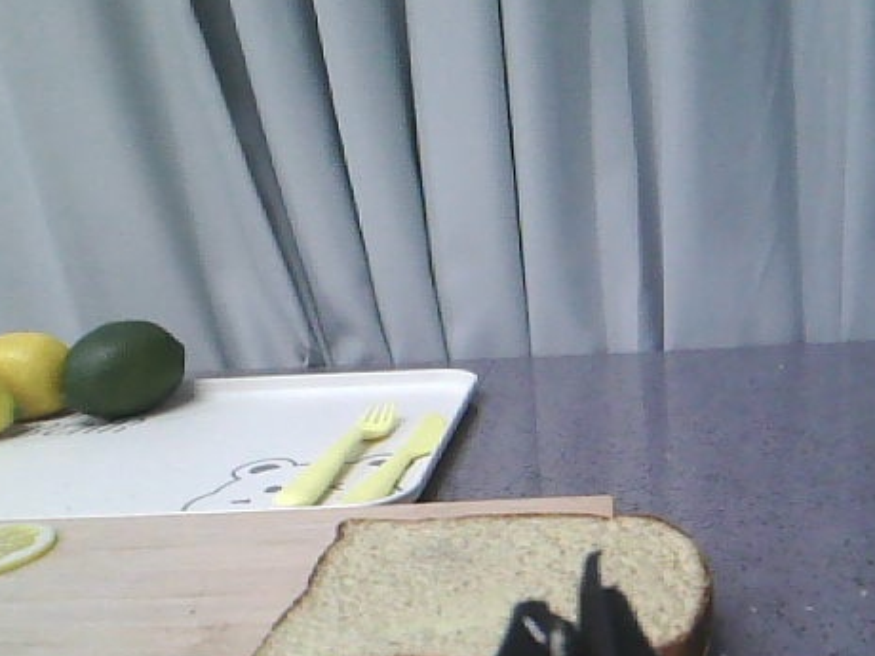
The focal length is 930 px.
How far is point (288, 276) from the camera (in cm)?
77.8
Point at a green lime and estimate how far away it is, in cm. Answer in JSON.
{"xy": [124, 367], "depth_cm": 64.9}
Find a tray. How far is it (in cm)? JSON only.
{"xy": [233, 438], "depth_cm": 60.9}
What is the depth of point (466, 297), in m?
0.783
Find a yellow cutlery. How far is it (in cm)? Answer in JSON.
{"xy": [305, 489], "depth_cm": 49.1}
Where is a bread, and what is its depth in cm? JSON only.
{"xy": [394, 628], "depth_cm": 29.5}
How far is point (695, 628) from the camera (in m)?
0.285
